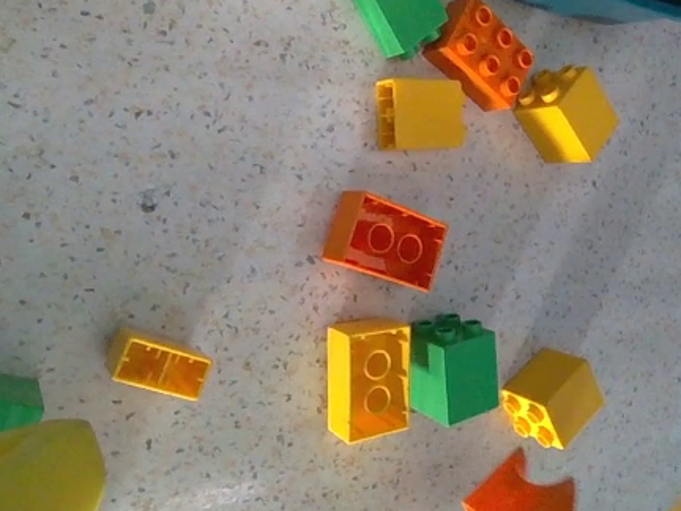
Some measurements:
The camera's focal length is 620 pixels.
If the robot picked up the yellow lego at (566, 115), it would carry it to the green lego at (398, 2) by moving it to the left in the frame.
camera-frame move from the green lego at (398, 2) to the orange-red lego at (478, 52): 3.8 cm right, 1.6 cm down and 2.1 cm forward
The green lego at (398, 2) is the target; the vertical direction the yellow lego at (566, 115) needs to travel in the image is up.
